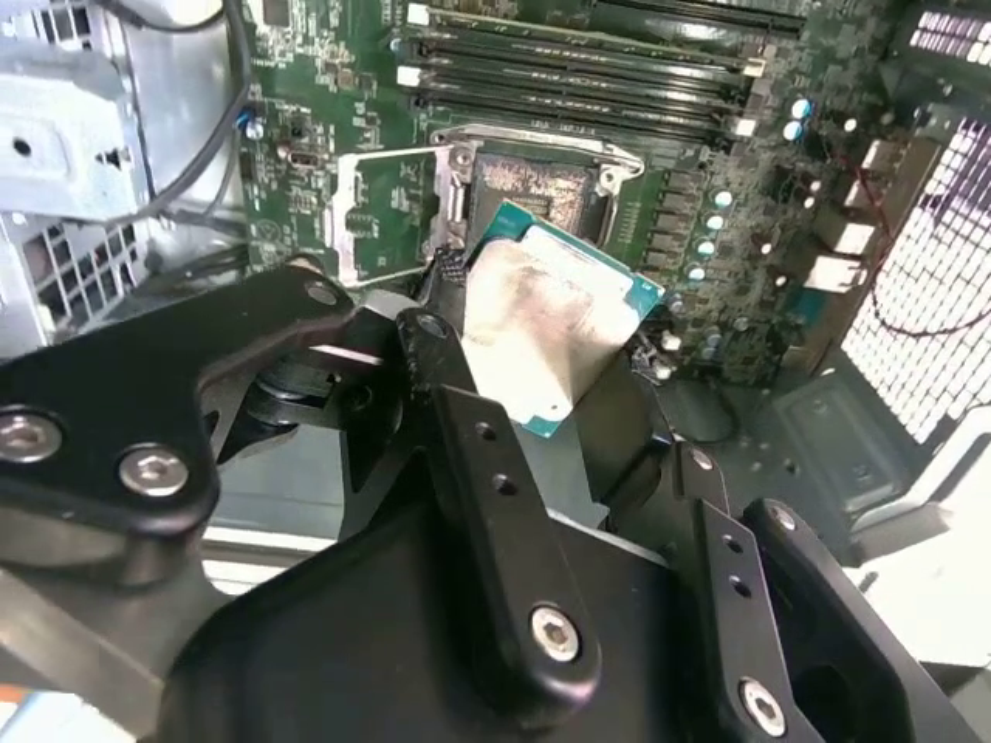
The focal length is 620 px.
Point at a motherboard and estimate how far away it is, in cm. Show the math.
Pixel: (686, 135)
Endpoints: (245, 192), (861, 192)
Size in the image = 861 - 245 = 616 px
Physical size ~ 29.6 cm
Distance from the camera = focal length * physical size / size in the image = 620 * 29.6 / 616 = 29.8 cm
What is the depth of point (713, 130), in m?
0.280
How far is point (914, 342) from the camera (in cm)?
25.7
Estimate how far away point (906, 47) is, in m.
0.253
